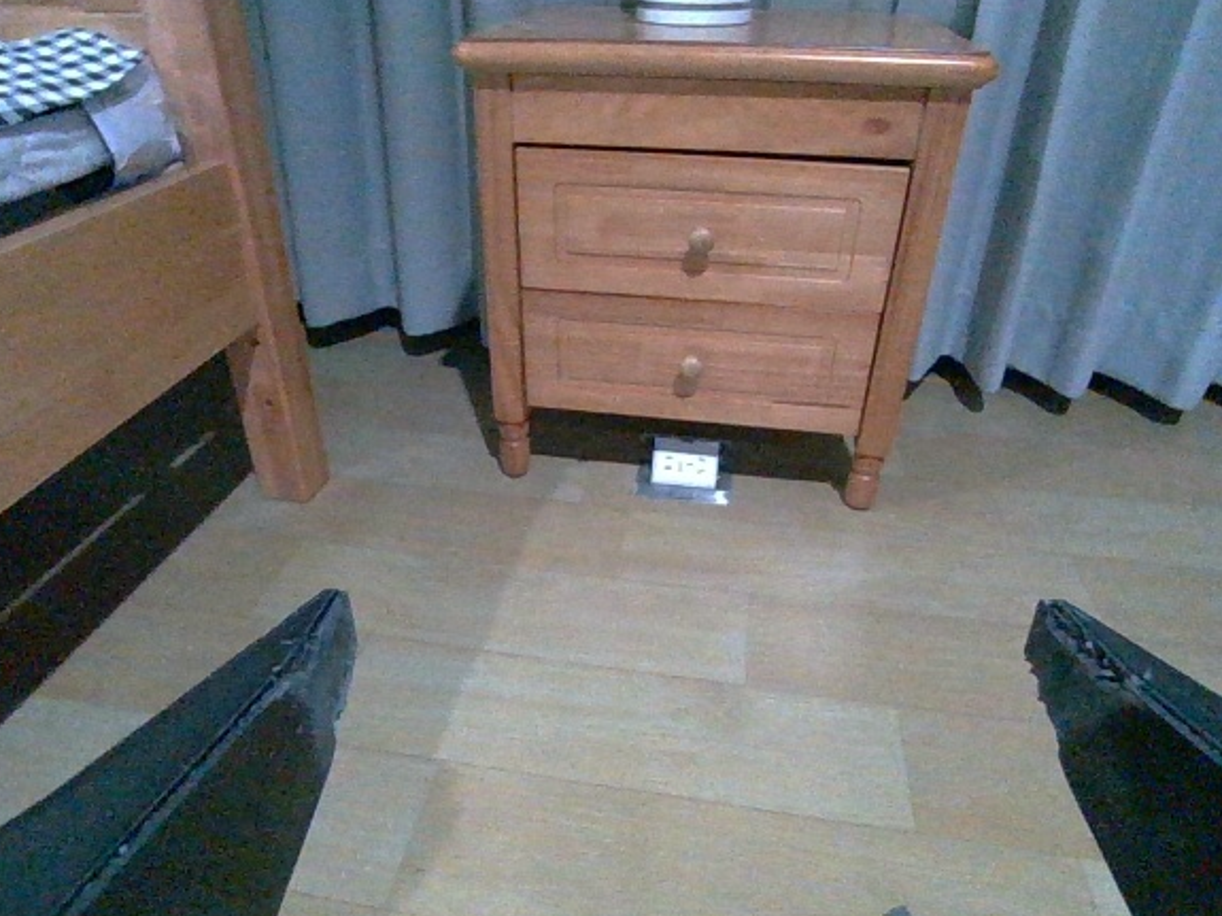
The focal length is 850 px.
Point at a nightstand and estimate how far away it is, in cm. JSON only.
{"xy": [713, 202], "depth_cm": 83.1}
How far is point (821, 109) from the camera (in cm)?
76.2
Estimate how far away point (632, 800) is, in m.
0.666
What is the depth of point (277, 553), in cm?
90.9
